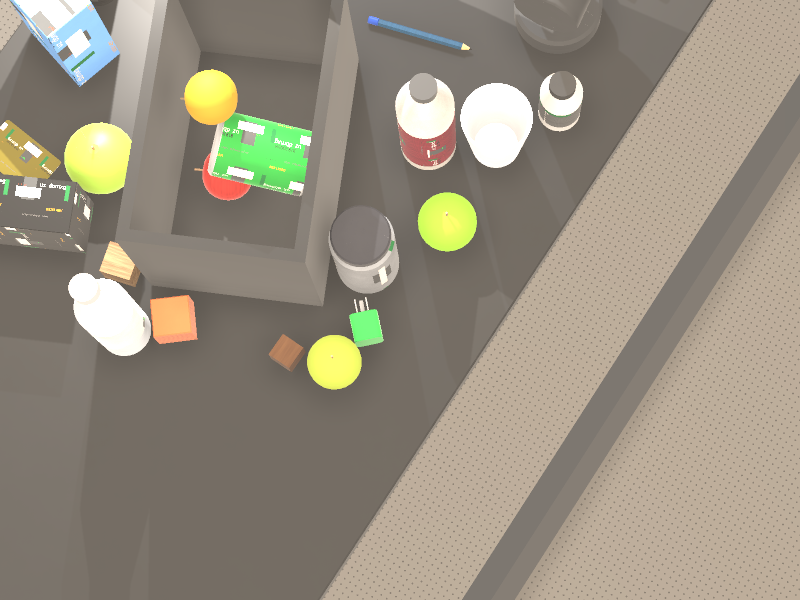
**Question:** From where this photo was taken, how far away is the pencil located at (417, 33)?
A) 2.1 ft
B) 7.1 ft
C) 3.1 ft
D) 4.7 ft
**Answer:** B

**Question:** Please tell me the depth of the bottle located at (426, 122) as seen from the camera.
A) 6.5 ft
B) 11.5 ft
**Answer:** A

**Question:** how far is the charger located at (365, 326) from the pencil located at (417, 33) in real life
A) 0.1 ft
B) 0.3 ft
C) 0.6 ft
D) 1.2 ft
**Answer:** D

